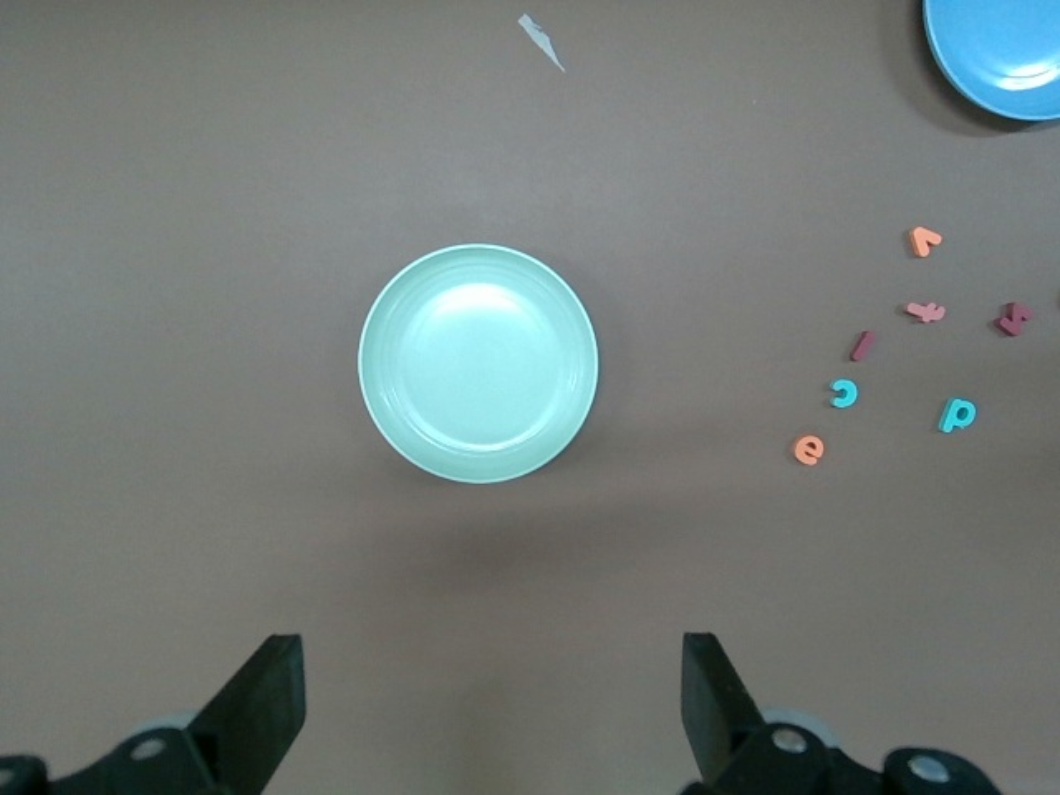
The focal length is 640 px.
> From this photo, how wide is the green plate seen at (479, 365)? No need to be exact. Tell me briefly.
Probably around 0.20 m.
> depth from camera for the green plate seen at (479, 365)
No need to be exact. Tell me briefly.
Depth: 0.55 m.
